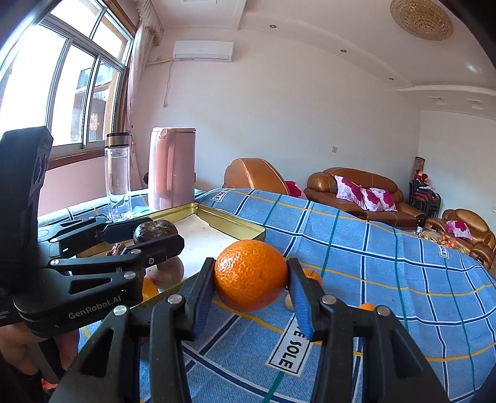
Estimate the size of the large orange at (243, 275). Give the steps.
Physical size ≈ 4.0 cm
Endpoints: (214, 275), (287, 275)
Size in the image = 287 − 214 = 73 px
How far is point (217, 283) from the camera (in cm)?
9.9
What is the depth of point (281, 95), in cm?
223.7
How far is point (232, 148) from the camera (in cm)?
241.6
